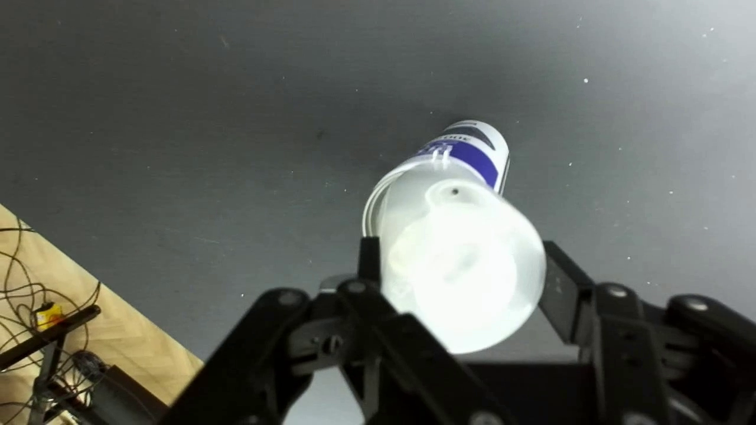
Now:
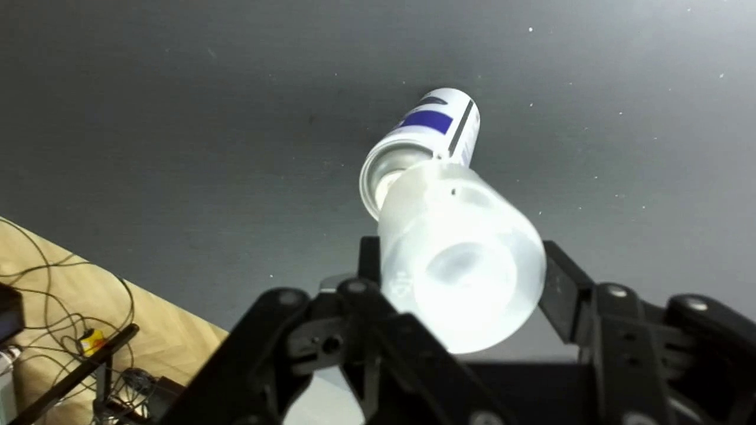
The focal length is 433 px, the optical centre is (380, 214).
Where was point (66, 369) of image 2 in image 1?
[15, 339]
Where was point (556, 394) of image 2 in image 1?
on the gripper
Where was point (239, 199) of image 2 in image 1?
[223, 205]
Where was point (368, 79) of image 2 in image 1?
[392, 102]
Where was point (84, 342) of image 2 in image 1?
[40, 315]
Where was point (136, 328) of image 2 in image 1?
[97, 310]
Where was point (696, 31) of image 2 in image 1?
out of view
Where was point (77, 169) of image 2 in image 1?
[53, 138]
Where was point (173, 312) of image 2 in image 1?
hidden
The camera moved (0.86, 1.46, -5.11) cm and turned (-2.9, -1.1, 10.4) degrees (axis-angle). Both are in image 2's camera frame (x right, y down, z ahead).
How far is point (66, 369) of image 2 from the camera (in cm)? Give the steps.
In image 1: (15, 339)
Lens distortion: small
Corrected for the turn = (15, 339) rotated by (2.9, 1.1, -10.4) degrees = (60, 375)
Parallax in x = 60 - 66 = -6 px, too small to triangulate
Estimated depth ~ 234.8 cm
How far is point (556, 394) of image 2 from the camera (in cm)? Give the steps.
In image 1: it moves with the camera, so can't triangulate
Estimated depth ~ 8.7 cm
